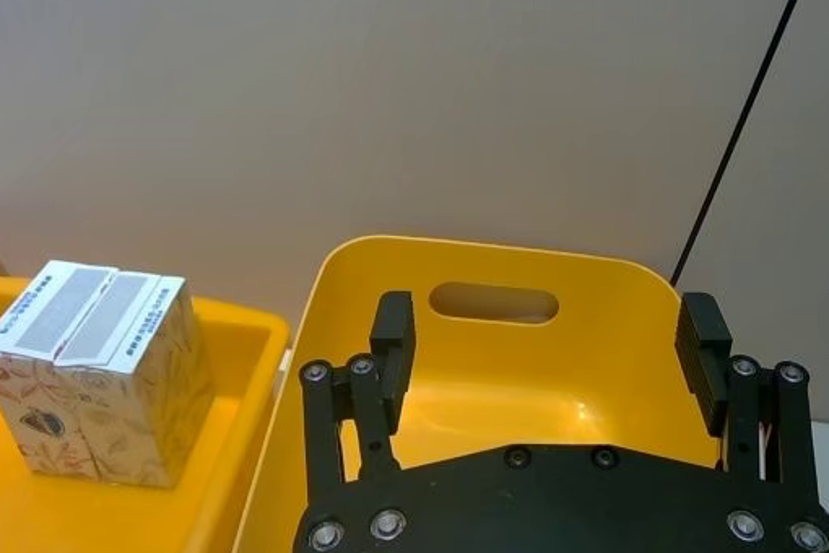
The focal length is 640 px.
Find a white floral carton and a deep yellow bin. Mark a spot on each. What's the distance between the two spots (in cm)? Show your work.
White floral carton: pixel (38, 404), depth ≈ 29.7 cm
Deep yellow bin: pixel (47, 524), depth ≈ 31.7 cm
Offset in the image plane ≈ 6.8 cm
Depth offset = 31.7 - 29.7 = 2.0 cm
Distance = sqrt(offset in the image plane^2 + depth offset^2) = sqrt(6.8^2 + 2.0^2) = 7.1 cm
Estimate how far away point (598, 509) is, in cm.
10.8
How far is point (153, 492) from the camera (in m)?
0.336
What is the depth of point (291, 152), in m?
0.352
